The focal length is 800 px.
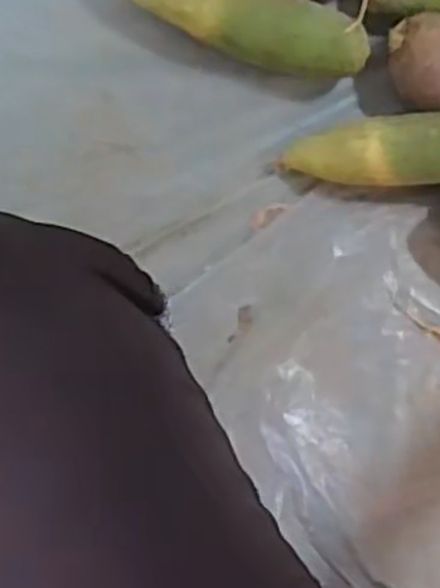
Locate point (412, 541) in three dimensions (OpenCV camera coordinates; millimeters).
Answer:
(170, 219, 685)

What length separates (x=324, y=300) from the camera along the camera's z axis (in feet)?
2.256

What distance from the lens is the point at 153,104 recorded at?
0.705 meters

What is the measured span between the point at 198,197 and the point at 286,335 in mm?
140

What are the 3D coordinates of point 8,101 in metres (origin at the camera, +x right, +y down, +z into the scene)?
(-0.171, -0.157, 0.694)

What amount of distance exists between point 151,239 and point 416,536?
13.72 inches

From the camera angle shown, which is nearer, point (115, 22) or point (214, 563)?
point (214, 563)

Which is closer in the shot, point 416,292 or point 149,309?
point 149,309

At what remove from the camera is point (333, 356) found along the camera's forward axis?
0.687 m

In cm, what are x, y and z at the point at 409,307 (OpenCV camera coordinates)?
(16.8, 1.2, 69.6)

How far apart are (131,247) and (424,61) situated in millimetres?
291

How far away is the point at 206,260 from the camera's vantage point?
0.698m

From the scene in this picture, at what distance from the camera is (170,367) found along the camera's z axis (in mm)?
319

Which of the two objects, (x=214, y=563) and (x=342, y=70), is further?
(x=342, y=70)

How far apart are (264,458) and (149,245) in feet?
0.683

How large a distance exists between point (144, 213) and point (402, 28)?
0.878 feet

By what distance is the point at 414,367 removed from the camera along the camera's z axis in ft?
2.270

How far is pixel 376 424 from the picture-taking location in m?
0.690

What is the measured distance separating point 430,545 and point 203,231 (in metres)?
0.341

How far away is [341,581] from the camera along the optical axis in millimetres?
677

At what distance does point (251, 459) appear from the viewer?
69.2cm
